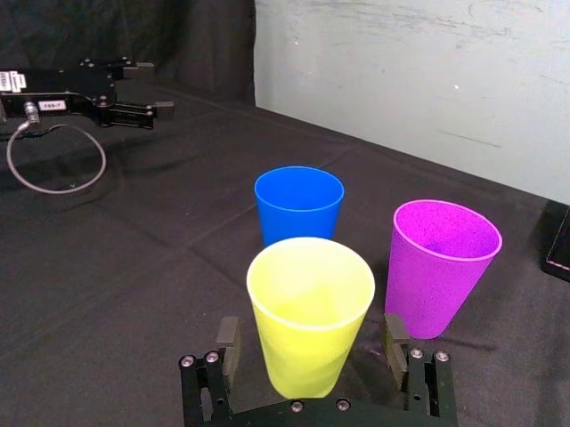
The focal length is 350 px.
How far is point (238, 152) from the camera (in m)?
0.487
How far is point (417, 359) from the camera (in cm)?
14.9
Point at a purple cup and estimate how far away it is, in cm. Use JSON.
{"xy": [446, 244], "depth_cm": 25.0}
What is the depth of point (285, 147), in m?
0.507
